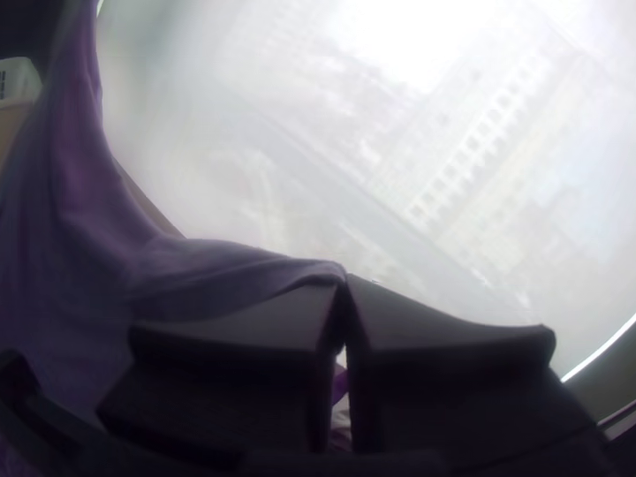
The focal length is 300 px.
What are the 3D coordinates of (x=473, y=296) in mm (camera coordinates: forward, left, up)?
(558, -315, -127)

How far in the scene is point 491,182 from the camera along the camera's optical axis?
457mm

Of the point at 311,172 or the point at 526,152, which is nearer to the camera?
the point at 526,152

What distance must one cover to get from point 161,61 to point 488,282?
3.005ft

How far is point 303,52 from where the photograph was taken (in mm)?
482

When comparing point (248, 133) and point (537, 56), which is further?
point (248, 133)

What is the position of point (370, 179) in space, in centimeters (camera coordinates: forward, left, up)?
(54.1, -9.5, 10.7)

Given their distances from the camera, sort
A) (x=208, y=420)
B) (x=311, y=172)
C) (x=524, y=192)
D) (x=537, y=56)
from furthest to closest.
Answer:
(x=311, y=172), (x=524, y=192), (x=537, y=56), (x=208, y=420)

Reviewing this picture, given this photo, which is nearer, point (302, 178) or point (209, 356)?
point (209, 356)

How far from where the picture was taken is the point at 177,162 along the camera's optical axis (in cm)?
70.0

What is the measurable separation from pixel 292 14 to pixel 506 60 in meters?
0.396

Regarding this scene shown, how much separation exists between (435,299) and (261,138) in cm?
49.0

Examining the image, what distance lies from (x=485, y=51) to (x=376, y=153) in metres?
0.267

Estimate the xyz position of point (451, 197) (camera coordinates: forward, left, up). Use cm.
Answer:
(49.6, -23.6, 6.9)

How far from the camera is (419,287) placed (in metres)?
0.597

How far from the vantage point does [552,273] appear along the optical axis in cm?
46.9

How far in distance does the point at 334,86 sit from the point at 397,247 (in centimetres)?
32.9

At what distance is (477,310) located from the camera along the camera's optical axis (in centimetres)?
56.8

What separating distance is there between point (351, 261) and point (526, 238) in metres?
0.358

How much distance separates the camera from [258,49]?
0.507 m

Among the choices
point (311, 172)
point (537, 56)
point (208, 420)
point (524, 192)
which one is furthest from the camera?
point (311, 172)

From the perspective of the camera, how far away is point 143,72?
2.068 ft

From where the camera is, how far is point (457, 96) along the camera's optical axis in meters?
0.420
